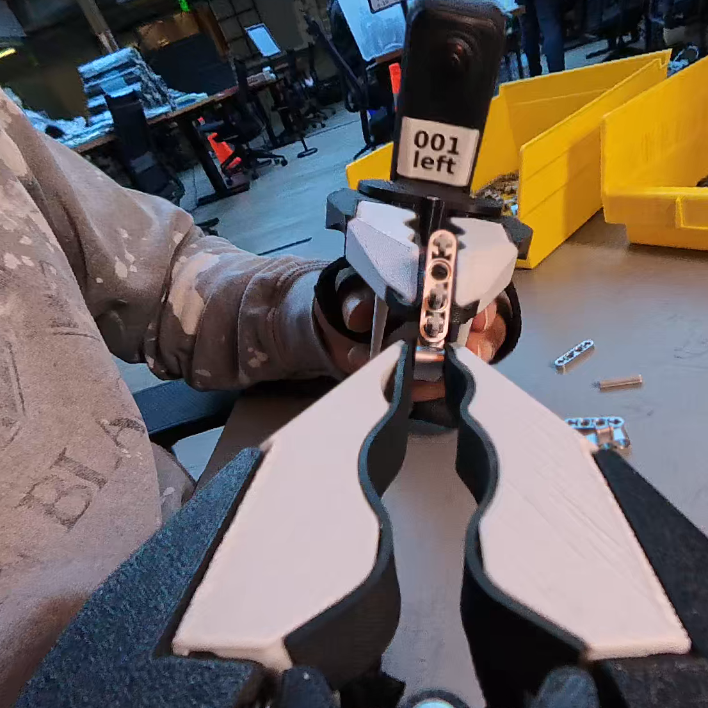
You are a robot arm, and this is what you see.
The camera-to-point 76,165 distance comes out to 0.39 m.
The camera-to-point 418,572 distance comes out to 0.23 m.
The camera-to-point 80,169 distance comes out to 0.39 m.
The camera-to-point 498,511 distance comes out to 0.08 m.
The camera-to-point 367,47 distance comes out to 2.80 m.
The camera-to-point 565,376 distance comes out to 0.30 m.
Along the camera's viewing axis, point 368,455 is 0.09 m out.
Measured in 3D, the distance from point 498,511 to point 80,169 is 0.40 m.
